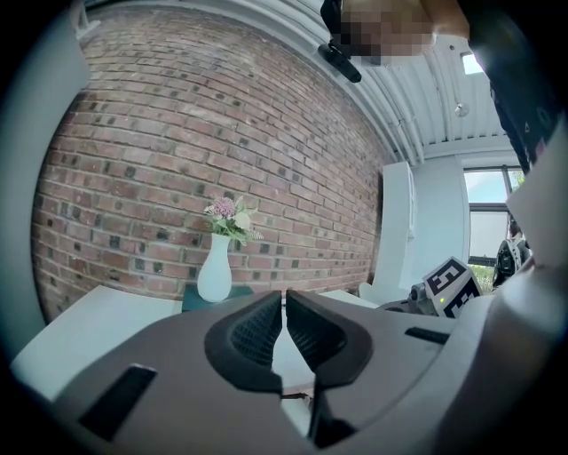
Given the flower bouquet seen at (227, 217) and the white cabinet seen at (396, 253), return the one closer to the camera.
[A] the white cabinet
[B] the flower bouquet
[B] the flower bouquet
